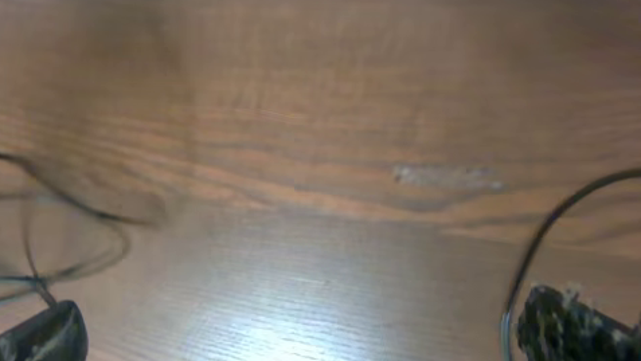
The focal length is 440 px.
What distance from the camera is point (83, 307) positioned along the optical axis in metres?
0.42

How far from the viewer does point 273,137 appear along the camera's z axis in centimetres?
39.5

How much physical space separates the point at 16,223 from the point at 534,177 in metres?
0.51

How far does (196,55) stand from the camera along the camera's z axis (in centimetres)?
41.7

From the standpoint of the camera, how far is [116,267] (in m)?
0.42

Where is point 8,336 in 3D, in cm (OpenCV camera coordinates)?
(-5.3, 2.7, 7.0)

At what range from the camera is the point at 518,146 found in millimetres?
352

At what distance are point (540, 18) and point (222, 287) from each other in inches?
13.81

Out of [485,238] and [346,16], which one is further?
[346,16]

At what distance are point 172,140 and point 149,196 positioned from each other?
0.196 feet

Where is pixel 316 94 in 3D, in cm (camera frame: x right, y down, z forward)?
(-0.4, -7.7, 38.9)

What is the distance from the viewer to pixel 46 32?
0.46 metres

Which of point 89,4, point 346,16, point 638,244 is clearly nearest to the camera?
point 638,244

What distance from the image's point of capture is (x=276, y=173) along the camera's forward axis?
15.40 inches

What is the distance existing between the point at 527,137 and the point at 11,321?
0.53 meters

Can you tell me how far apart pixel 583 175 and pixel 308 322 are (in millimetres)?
246

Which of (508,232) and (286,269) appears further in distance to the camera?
(286,269)

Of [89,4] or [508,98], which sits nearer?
[508,98]

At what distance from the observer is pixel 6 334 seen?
0.231ft

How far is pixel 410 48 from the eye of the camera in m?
0.38

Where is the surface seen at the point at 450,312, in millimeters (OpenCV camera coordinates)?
(102, 104, 353)

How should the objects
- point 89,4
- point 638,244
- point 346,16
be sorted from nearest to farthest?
point 638,244
point 346,16
point 89,4

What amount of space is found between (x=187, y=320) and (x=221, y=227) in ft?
0.30
